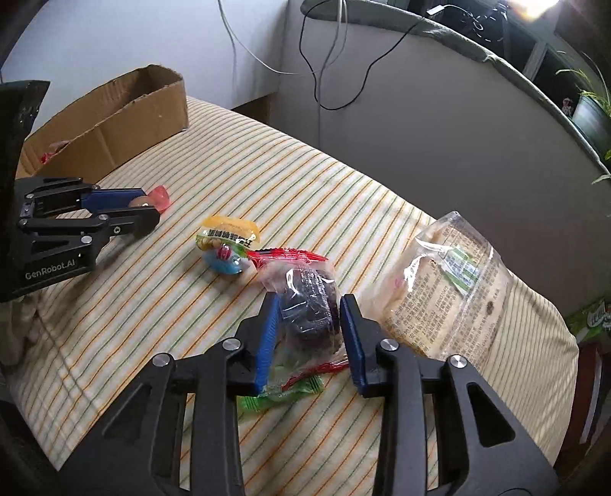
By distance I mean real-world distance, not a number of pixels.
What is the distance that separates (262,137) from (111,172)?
6.75 inches

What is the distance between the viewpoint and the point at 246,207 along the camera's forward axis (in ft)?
0.574

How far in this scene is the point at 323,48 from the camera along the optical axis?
15.91 inches

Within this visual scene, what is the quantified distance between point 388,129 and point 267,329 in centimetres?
51.9

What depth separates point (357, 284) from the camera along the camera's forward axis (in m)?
0.155

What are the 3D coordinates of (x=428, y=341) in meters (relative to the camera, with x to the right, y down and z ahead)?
(0.056, 0.046, 0.091)

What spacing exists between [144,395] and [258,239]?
115 millimetres

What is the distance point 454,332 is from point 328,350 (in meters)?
0.067

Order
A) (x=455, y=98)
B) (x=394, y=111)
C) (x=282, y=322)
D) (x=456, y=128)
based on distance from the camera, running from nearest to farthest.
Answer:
(x=282, y=322) → (x=455, y=98) → (x=456, y=128) → (x=394, y=111)

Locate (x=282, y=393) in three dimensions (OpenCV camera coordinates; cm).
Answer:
(-1.3, 8.3, 10.8)

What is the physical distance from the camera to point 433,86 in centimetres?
34.0

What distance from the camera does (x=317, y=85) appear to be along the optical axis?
48.6cm

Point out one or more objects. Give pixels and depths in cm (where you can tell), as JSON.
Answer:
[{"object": "small green candy", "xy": [283, 393], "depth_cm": 10.8}, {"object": "clear wrapper", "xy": [309, 305]}]

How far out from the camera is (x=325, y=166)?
0.212m

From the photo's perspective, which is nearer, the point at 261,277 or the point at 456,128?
the point at 261,277

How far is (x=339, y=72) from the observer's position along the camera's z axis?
0.434 m

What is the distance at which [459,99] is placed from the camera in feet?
1.060

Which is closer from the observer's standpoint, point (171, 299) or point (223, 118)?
point (171, 299)
